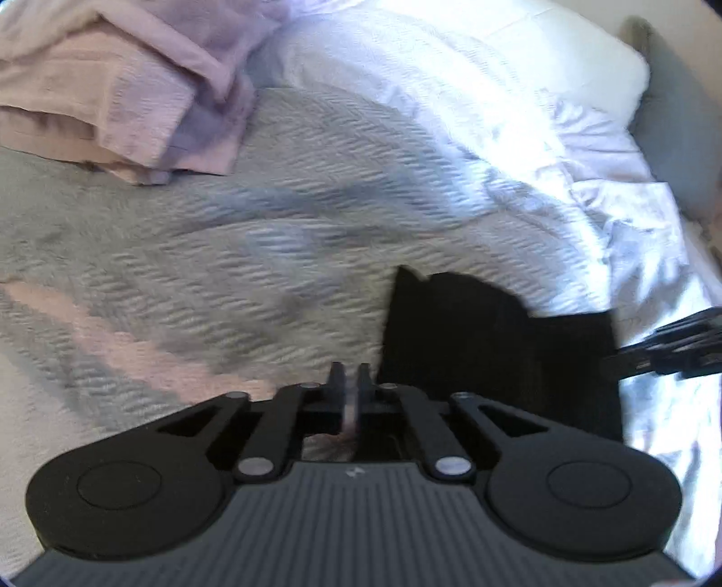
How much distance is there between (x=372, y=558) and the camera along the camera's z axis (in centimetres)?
4.2

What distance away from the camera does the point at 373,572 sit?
0.129ft

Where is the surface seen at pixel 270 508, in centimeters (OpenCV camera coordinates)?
(-1.7, 3.8, 5.2)

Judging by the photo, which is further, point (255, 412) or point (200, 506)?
point (255, 412)

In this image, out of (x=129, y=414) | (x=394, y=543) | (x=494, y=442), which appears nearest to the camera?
(x=394, y=543)

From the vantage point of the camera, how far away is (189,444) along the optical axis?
2.56 inches

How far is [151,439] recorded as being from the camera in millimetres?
64

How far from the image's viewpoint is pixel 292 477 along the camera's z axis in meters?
0.06

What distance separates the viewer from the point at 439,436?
0.07m

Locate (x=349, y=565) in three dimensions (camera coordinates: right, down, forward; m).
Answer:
(-0.002, 0.041, 0.041)

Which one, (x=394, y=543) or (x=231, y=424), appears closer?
(x=394, y=543)

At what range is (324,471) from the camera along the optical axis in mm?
63

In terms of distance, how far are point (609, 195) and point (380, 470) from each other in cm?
44.3

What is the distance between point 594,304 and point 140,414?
13.25 inches

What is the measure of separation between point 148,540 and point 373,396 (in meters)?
0.08

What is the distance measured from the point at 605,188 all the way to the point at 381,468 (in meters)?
0.44

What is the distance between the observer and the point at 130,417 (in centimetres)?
14.7
